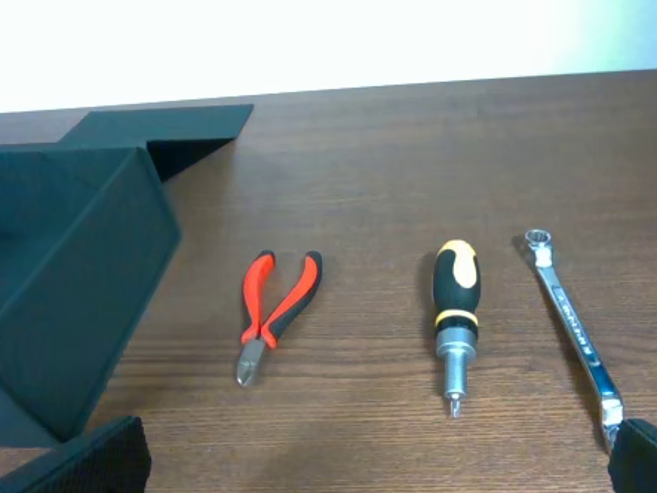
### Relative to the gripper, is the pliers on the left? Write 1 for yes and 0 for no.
1

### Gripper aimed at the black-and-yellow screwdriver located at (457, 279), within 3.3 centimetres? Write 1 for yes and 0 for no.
0

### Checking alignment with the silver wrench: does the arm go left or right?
Right

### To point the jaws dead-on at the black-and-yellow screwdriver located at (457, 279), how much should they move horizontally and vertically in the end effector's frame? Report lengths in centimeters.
Right: 4.6 centimetres, down: 5.7 centimetres

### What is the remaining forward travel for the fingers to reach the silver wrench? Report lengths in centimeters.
25.9 centimetres

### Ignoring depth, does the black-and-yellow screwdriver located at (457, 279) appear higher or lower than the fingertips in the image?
Higher

